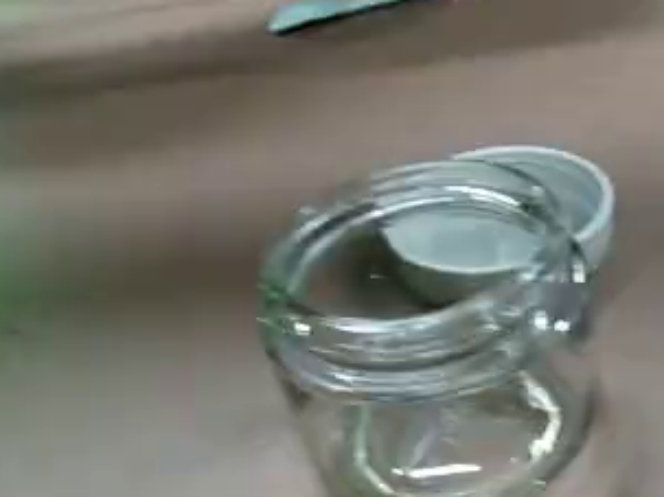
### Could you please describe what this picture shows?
A clear, open jar with a threaded rim stands on a brownish surface in front of a pale, round, hollow object, with part of a light bluish-green item at the top edge.

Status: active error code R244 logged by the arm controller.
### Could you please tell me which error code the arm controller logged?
R244

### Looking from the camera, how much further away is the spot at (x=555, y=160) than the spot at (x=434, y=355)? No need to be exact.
About 11 cm.

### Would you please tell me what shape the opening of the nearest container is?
The opening is round.

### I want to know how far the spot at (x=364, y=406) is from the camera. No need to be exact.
About 22 cm.

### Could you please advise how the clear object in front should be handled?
Gently, as it may be breakable

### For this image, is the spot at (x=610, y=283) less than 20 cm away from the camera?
No.

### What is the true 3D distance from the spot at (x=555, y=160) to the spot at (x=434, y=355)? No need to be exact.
About 14 cm.

